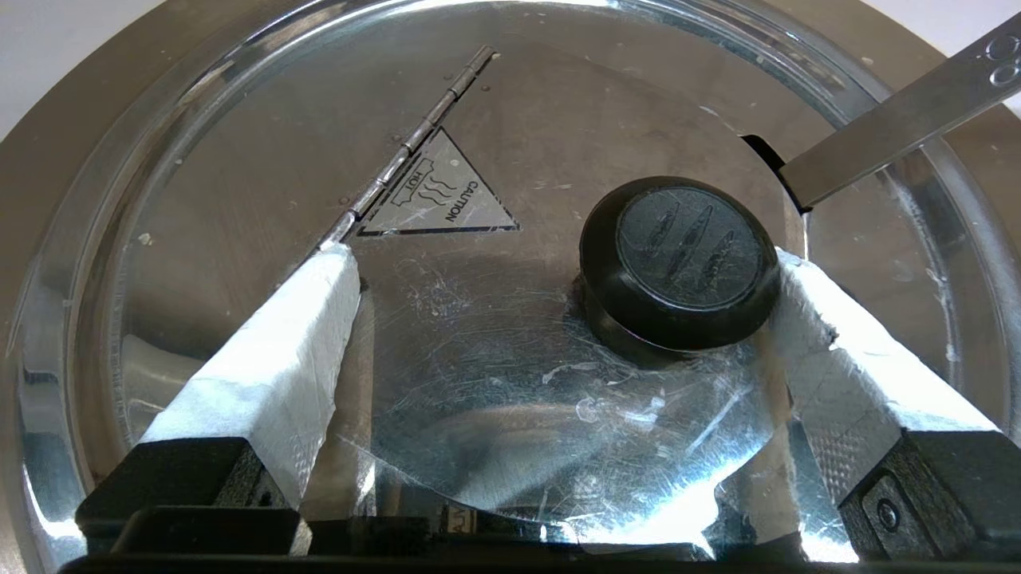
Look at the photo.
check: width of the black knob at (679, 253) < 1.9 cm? No
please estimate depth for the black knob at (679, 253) 0.108 m
